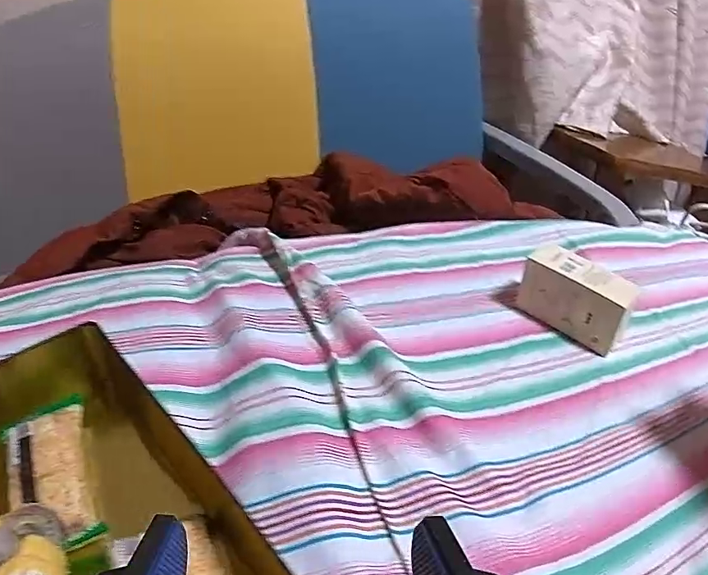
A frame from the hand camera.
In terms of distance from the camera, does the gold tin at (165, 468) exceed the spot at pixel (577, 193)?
no
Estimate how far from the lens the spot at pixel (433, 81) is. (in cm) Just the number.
102
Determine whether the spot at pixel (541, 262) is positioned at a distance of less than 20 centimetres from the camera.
no
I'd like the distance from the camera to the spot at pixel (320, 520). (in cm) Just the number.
23
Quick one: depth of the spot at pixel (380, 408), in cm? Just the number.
31
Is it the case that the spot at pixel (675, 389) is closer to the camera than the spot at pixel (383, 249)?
yes
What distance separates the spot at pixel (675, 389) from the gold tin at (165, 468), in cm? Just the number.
39
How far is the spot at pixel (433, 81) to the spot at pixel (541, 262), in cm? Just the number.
74
